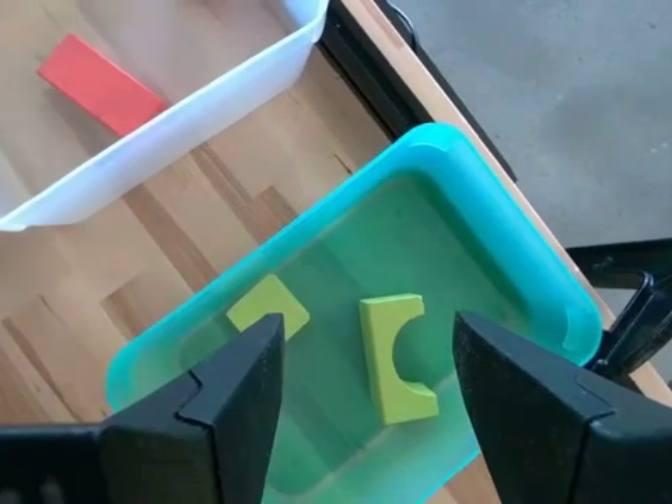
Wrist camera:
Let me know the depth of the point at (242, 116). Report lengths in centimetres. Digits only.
26

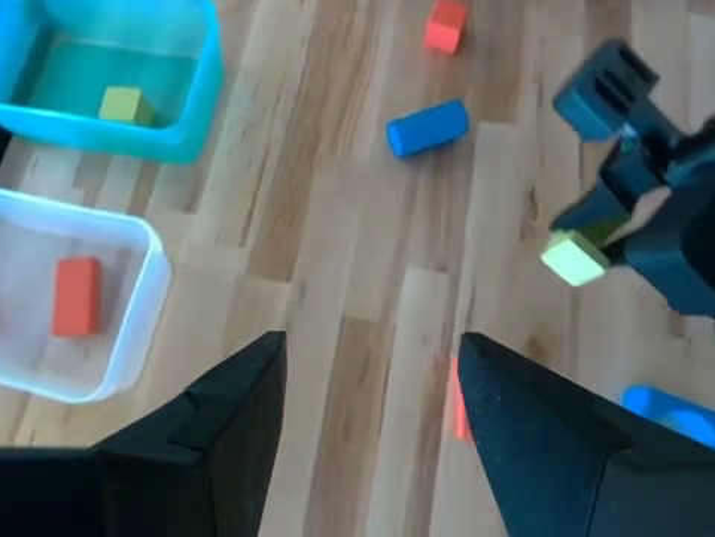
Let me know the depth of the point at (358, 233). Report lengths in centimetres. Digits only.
39

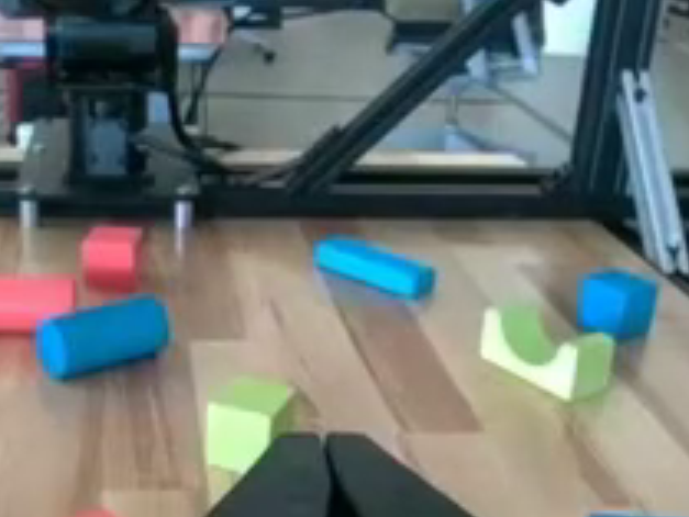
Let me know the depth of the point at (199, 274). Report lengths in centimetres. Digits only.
65

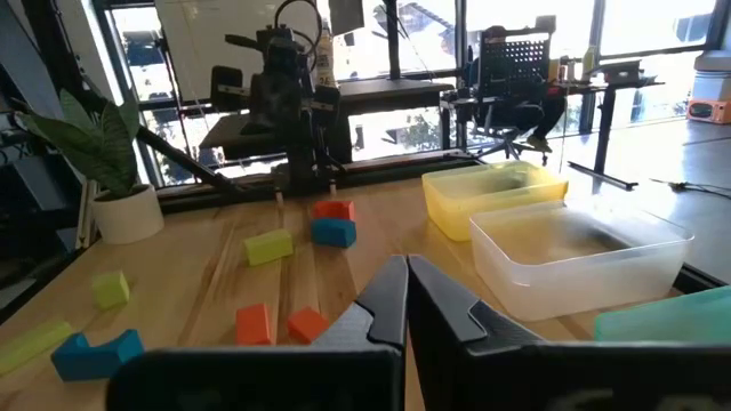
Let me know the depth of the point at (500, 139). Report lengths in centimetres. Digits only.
289

